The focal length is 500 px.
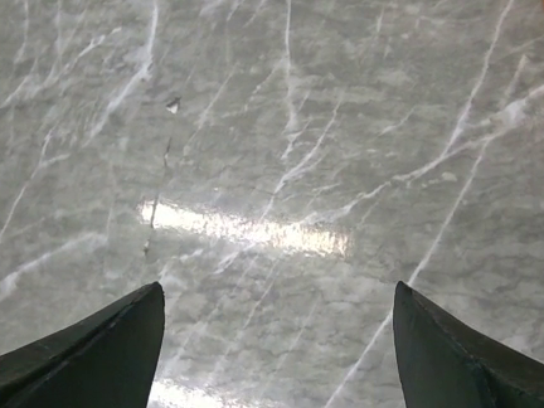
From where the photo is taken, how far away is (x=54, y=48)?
41.9 centimetres

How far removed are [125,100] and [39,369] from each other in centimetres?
33.1

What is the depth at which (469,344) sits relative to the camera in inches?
3.68

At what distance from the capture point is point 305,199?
329mm

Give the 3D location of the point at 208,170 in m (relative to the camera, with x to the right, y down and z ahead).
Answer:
(-0.045, -0.023, 0.355)

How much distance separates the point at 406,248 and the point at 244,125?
0.460 feet

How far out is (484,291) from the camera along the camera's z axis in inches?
11.21

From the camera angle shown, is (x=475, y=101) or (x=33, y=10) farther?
(x=33, y=10)

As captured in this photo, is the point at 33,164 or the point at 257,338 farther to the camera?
the point at 33,164

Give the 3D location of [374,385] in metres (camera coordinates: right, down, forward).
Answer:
(0.063, 0.111, 0.293)

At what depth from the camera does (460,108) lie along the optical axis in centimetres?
31.0

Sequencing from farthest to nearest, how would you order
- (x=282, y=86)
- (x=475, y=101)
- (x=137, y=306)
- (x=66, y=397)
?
(x=282, y=86), (x=475, y=101), (x=137, y=306), (x=66, y=397)

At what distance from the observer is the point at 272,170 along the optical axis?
0.340 meters

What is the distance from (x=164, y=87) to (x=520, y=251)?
0.889 feet

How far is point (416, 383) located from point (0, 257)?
14.79 inches

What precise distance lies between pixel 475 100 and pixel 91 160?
0.278m

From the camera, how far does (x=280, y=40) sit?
35.7cm

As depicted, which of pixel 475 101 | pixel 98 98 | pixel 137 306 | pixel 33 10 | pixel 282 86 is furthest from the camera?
pixel 33 10

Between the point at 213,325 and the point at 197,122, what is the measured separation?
145 mm

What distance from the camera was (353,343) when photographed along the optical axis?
301 millimetres

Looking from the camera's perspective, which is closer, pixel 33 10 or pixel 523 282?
pixel 523 282

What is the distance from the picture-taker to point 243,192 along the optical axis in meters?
0.344

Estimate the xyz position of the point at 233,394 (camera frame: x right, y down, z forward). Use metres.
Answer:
(-0.025, 0.125, 0.318)
